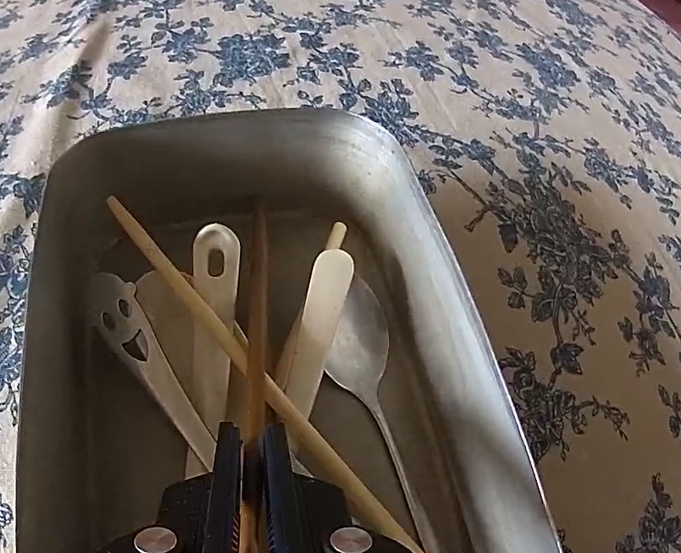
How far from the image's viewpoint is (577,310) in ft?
0.71

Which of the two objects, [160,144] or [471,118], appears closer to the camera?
[160,144]

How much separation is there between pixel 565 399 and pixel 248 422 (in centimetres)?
12.4

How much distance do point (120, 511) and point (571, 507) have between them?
15.4 centimetres

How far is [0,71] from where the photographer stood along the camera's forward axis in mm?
283

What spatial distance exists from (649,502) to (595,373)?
59mm

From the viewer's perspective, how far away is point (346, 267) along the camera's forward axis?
0.583ft

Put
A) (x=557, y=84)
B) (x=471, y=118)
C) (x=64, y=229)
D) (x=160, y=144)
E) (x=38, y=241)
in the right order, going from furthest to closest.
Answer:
(x=557, y=84), (x=471, y=118), (x=160, y=144), (x=64, y=229), (x=38, y=241)

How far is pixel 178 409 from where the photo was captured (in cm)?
14.7

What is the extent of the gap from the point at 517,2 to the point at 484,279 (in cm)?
37.8

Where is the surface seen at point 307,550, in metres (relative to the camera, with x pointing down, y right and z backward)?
(0.045, -0.004, -0.078)

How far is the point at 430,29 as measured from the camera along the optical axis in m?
0.37

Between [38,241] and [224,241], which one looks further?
[224,241]

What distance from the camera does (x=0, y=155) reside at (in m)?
0.23

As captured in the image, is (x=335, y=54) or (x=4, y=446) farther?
(x=335, y=54)

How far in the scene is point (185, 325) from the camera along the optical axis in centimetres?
16.0

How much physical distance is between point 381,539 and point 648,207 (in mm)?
278

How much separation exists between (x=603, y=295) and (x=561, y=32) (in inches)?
12.50

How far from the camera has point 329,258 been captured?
0.18 metres

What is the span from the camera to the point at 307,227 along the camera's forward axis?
8.42 inches

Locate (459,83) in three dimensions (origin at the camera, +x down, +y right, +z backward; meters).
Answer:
(-0.125, 0.081, -0.318)

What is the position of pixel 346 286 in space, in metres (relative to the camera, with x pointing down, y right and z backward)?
(0.003, 0.002, -0.174)

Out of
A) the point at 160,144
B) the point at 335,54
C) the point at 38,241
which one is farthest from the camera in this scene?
the point at 335,54
